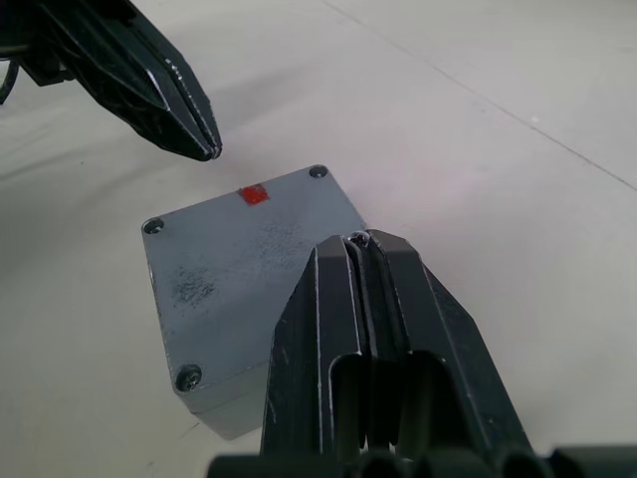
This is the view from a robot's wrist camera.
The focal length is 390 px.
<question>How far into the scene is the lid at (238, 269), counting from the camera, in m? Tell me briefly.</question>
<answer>The depth is 0.130m.</answer>
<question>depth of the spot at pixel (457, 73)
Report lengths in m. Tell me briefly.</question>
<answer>I'd estimate 0.315m.</answer>
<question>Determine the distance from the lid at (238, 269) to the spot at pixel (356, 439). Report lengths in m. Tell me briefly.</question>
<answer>Roughly 0.080m in a straight line.</answer>
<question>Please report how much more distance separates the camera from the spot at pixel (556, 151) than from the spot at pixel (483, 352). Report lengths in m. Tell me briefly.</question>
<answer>Roughly 0.182m farther from the camera.</answer>
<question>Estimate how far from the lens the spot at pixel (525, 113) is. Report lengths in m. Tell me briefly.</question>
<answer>Depth: 0.274m.</answer>
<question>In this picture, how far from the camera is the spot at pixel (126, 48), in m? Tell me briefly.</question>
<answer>The spot at pixel (126, 48) sits about 0.126m away.</answer>
